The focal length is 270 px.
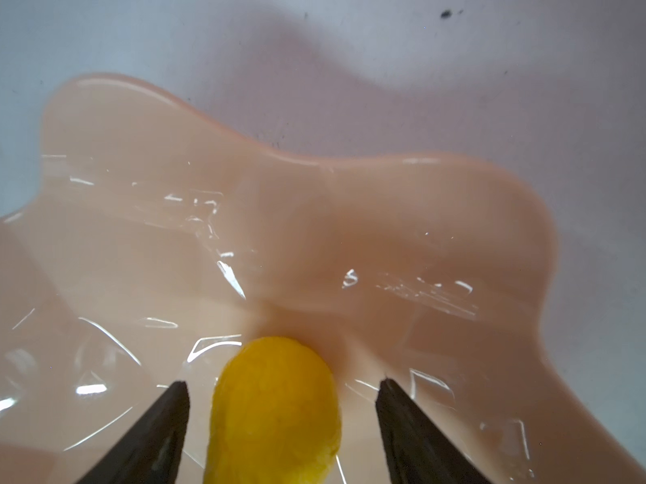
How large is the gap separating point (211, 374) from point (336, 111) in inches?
4.97

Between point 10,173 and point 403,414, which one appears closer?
point 403,414

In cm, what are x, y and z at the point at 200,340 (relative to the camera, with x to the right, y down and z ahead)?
(-5.6, 4.2, 11.6)

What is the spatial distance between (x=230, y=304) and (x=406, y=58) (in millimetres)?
123

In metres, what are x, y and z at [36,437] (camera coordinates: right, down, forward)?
(-0.124, 0.080, 0.101)

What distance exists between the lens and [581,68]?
0.123 meters

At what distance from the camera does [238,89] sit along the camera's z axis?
0.118 m

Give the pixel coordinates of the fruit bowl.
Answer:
[289,234]

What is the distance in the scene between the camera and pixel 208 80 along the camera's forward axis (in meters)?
0.117

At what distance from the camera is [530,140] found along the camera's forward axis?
125 mm

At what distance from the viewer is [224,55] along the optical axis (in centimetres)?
11.7

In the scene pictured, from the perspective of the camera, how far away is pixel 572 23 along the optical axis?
0.397 ft

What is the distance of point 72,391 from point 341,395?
120mm

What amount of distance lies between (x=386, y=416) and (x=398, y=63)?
12.8 cm

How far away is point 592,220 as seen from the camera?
0.424ft

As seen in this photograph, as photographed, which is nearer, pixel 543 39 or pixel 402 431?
pixel 402 431

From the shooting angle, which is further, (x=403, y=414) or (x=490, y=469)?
(x=490, y=469)

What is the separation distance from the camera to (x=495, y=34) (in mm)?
120

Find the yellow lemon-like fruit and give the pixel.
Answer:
[275, 410]
